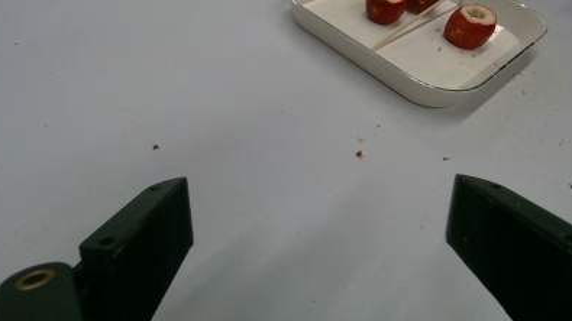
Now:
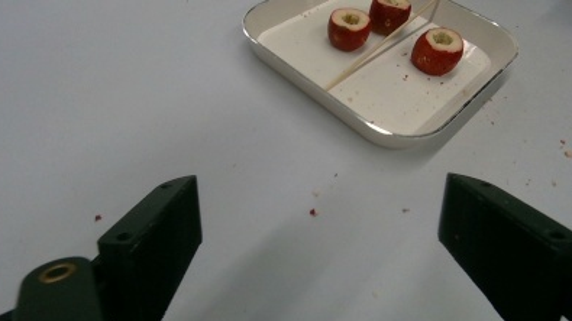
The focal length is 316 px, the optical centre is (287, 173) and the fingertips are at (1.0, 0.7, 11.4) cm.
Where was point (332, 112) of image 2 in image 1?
[372, 74]
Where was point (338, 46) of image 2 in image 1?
[375, 20]
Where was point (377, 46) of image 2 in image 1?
[411, 21]
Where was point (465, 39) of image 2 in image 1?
[497, 16]
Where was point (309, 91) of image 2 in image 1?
[350, 53]
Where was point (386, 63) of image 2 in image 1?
[420, 37]
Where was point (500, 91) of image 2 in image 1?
[529, 67]
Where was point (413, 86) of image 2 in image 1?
[447, 56]
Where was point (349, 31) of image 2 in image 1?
[388, 2]
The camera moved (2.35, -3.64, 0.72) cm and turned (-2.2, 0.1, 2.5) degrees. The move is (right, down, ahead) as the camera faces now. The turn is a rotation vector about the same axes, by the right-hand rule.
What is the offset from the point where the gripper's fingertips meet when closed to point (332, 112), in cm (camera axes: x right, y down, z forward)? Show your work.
Match in image 1: (372, 74)
Lens distortion: small
Corrected for the turn = (372, 74) rotated by (2.2, -0.1, -2.5) degrees = (368, 57)
Parallax in y = 57 - 112 = -55 px
Pixels from centre = 57 - 173 = -116 px
Depth = (focal length · move down - pixels from centre · move ahead) / parallax = (316 · (-3.64) - (-116) · 0.72) / (-55) = (-1150.24 - (-83.52)) / (-55) = -1066.72 / (-55) = 19.4 cm
Right of the camera = (x - centre x) · depth / focal length = (332 - 287) · 19.4 / 316 = 2.8 cm
Down from the camera = (y - centre y) · depth / focal length = (112 - 173) · 19.4 / 316 = -3.7 cm
Offset = (right, down, depth) - fingertips = (2.8, -3.7, 19.4) - (1.0, 0.7, 11.4) = (1.8, -4.4, 8.0) cm
Is that point where the fingertips would close? no
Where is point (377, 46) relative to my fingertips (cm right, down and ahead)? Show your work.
Match in image 1: (411, 21)
Lens distortion: small
Corrected for the turn = (411, 21) rotated by (2.2, -0.1, -2.5) degrees = (406, 0)
Parallax in y = 0 - 46 = -46 px
Pixels from centre = 0 - 173 = -173 px
Depth = (focal length · move down - pixels from centre · move ahead) / parallax = (316 · (-3.64) - (-173) · 0.72) / (-46) = (-1150.24 - (-124.56)) / (-46) = -1025.68 / (-46) = 22.3 cm
Right of the camera = (x - centre x) · depth / focal length = (377 - 287) · 22.3 / 316 = 6.4 cm
Down from the camera = (y - centre y) · depth / focal length = (46 - 173) · 22.3 / 316 = -9.0 cm
Offset = (right, down, depth) - fingertips = (6.4, -9.0, 22.3) - (1.0, 0.7, 11.4) = (5.4, -9.7, 10.9) cm
Is that point where the fingertips would close? no
